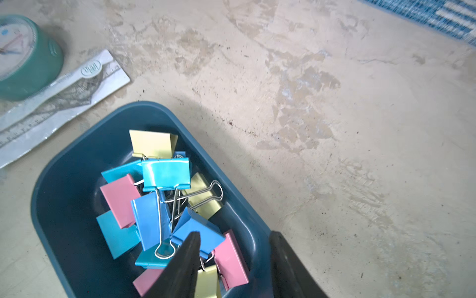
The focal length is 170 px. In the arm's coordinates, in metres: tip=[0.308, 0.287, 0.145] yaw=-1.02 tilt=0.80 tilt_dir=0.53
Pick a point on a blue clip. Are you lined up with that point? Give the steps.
Blue clip: at (123, 239)
Going straight down, the gripper lands at: (234, 225)
Offset right in the image: about -0.129 m
Offset up in the image: about -0.015 m
Image right, in the arm's axes = (cos(yaw), sin(yaw)) = (cos(-1.02), sin(-1.02)) = (0.523, -0.852)
Image up, in the arm's axes = (-sin(yaw), cos(yaw)) = (0.852, 0.523)
Move = offset right * image right + offset up * image up = -0.129 * (0.523, -0.852) + (-0.015) * (0.852, 0.523) = (-0.080, 0.102) m
Goal = tip + move = (0.308, 0.287) + (-0.080, 0.102) = (0.228, 0.389) m
Length of the move = sqrt((-0.080)^2 + 0.102^2) = 0.130 m
Lined up (within 0.02 m)? 0.130 >= 0.02, so no
